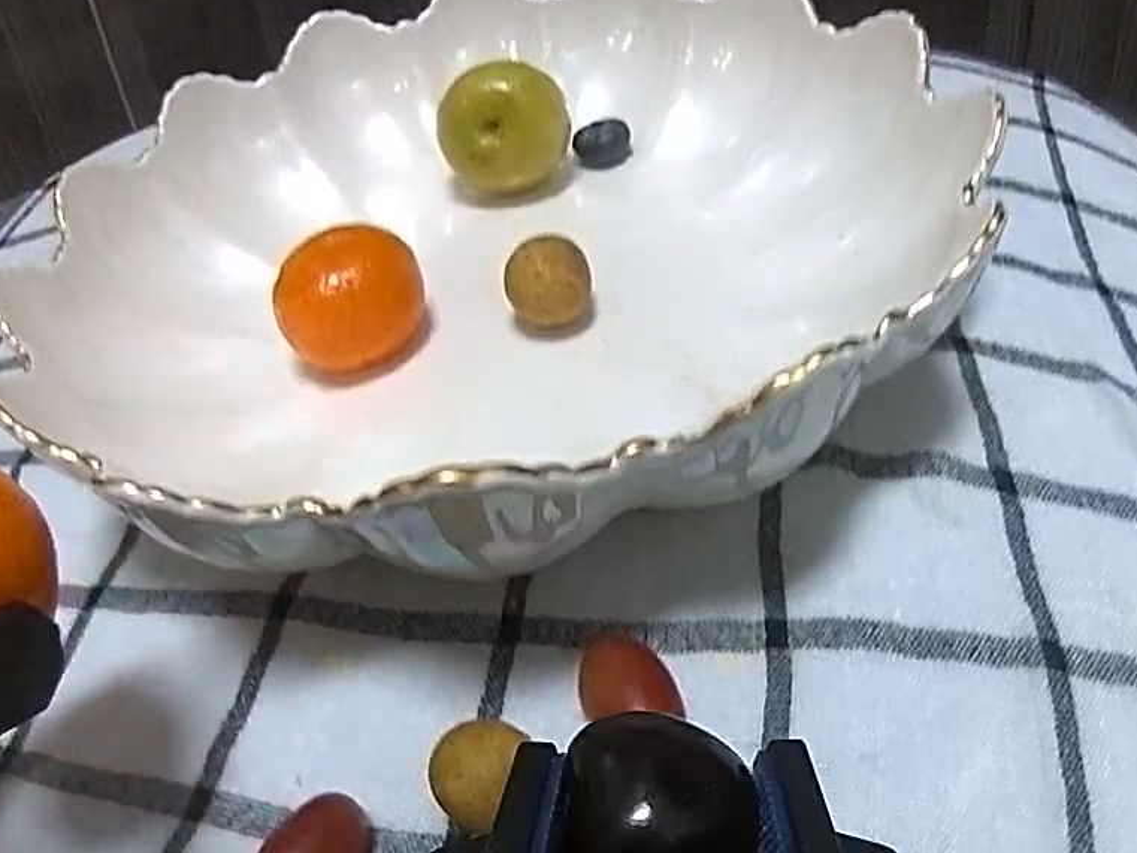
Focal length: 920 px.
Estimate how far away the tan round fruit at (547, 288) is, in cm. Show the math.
Real size ≈ 2.8 cm
Edge pixels: (547, 235), (547, 332)
Size in pixels = 332 - 235 = 97 px
Depth = focal length · real size / size in pixels = 920 · 2.8 / 97 = 26.6 cm
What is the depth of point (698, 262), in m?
0.282
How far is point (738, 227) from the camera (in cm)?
29.2
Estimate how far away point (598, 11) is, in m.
0.319
